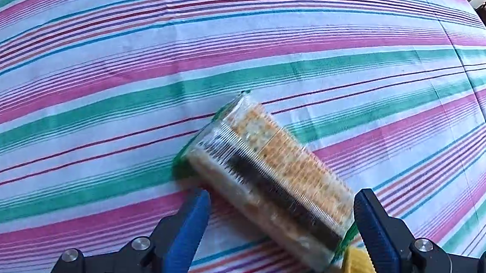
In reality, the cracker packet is 5 cm wide.
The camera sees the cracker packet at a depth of 13 cm.
